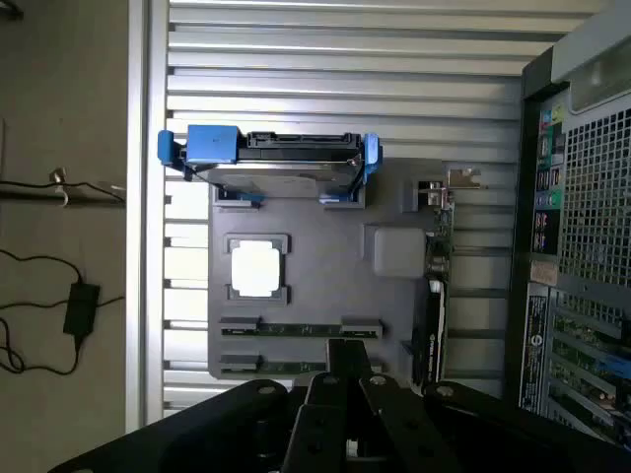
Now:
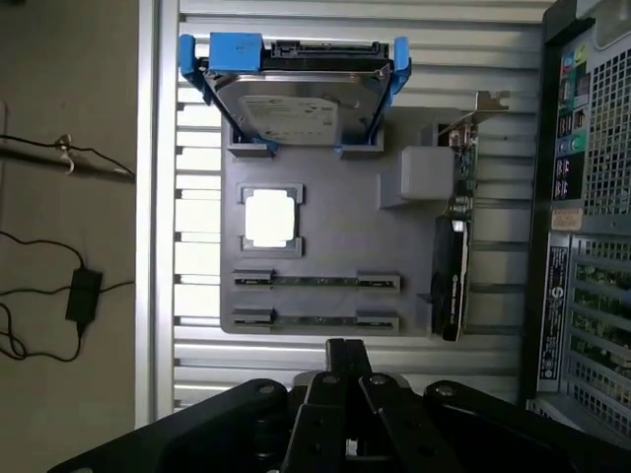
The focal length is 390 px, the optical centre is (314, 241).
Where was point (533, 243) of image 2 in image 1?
[513, 292]
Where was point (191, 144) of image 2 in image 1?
[179, 193]
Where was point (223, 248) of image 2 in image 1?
[210, 296]
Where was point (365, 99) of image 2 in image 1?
[340, 177]
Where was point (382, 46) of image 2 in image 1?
[353, 136]
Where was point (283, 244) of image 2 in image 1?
[269, 294]
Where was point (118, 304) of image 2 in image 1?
[115, 316]
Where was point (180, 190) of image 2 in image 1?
[169, 238]
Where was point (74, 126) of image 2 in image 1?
[69, 145]
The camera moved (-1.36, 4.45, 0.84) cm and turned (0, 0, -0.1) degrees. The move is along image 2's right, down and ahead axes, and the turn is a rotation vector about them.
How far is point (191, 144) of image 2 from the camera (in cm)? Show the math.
In image 1: (179, 193)
Lens distortion: small
With the camera's turn undone = (179, 193) rotated by (0, 0, 0.1) degrees = (179, 193)
Shift in y = 193 − 144 = 49 px
Pixels from centre = 193 − 241 = -48 px
Depth = (focal length × move down − pixels from centre × move ahead) / shift = (390 × 4.45 − (-48) × 0.84) / 49 = (1735.5 − (-40.32)) / 49 = 1775.82 / 49 = 36.2 cm
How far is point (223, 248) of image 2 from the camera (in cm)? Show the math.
In image 1: (210, 296)
Lens distortion: small
With the camera's turn undone = (210, 296) rotated by (0, 0, 0.1) degrees = (210, 296)
Shift in y = 296 − 248 = 48 px
Pixels from centre = 296 − 241 = 55 px
Depth = (focal length × move down − pixels from centre × move ahead) / shift = (390 × 4.45 − 55 × 0.84) / 48 = (1735.5 − 46.2) / 48 = 1689.3 / 48 = 35.2 cm
